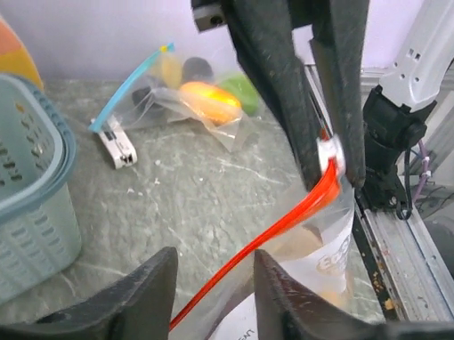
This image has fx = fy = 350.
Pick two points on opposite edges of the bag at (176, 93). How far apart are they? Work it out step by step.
True size ~ 23.7 cm
Edge pixels: (121, 86), (259, 105)
Size in pixels = sqrt((259 - 121)**2 + (105 - 86)**2) = 139 px
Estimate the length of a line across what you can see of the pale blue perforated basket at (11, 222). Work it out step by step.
True size ~ 24.2 cm
Edge pixels: (12, 76), (12, 297)
Size in pixels = 297 - 76 = 221 px
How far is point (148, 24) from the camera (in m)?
0.636
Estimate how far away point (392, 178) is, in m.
0.555
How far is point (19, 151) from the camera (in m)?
0.445
